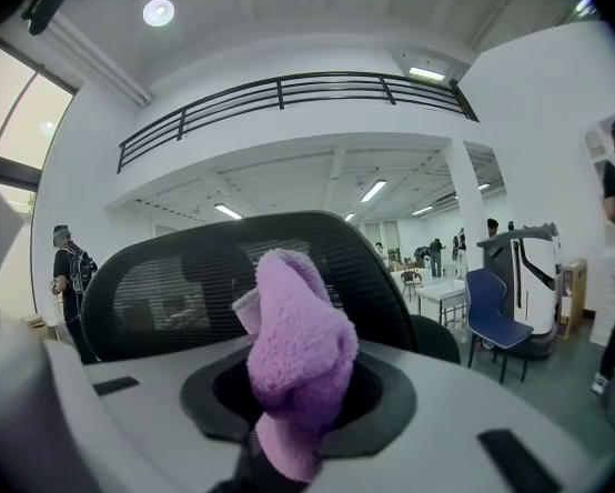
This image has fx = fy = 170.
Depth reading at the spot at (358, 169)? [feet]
8.7
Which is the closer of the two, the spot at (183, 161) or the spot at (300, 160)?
spot at (183, 161)
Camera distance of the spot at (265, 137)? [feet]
4.9
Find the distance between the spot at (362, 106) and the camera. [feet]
4.8
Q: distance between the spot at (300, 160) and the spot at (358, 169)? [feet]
3.5
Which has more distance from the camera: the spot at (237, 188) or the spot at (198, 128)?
spot at (237, 188)
